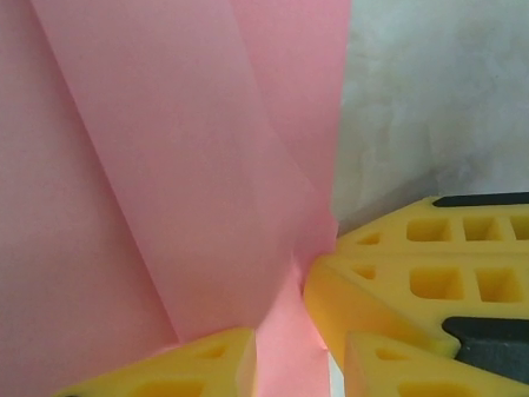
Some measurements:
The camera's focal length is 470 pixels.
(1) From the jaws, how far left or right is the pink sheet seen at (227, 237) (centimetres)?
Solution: Left by 1.6 centimetres
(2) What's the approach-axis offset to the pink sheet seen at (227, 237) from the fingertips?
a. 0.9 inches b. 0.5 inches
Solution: b
